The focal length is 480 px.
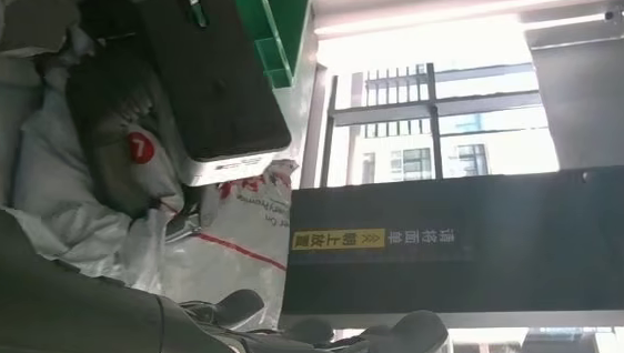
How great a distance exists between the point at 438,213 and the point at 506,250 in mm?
71

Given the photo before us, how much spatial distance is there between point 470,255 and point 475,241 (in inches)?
0.61

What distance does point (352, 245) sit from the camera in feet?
1.489

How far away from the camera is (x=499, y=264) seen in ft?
1.342

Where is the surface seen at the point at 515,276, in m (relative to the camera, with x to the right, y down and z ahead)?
(0.173, 0.085, 0.399)

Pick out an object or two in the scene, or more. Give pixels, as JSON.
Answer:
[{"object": "package", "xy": [224, 223]}]

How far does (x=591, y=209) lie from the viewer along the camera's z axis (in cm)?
42.1

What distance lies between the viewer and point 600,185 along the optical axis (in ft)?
1.423

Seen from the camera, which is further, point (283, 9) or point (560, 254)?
point (283, 9)

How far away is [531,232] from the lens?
42.1cm

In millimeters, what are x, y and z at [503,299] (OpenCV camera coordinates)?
(159, 102, 390)

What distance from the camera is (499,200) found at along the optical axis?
0.448m

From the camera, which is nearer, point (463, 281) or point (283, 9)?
point (463, 281)

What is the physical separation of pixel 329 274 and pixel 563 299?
0.198 meters

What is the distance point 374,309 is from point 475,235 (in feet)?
0.375

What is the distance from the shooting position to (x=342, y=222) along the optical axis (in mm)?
474

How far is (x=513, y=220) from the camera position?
432 millimetres
